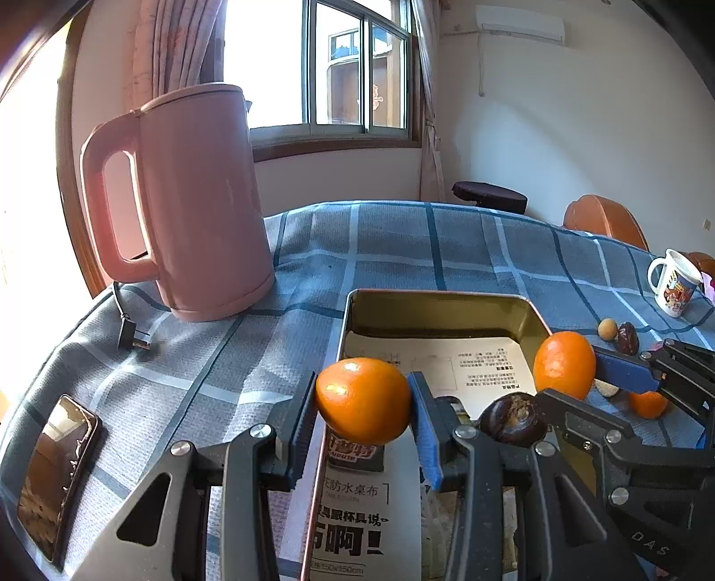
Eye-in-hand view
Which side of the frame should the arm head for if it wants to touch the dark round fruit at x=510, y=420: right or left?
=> Right
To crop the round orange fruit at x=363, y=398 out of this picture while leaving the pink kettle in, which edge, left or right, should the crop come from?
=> Right
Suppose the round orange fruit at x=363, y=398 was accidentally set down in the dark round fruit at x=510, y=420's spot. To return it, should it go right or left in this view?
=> Left
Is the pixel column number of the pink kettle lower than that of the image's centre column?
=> Yes
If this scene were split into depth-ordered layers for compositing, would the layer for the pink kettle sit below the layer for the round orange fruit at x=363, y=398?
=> Yes
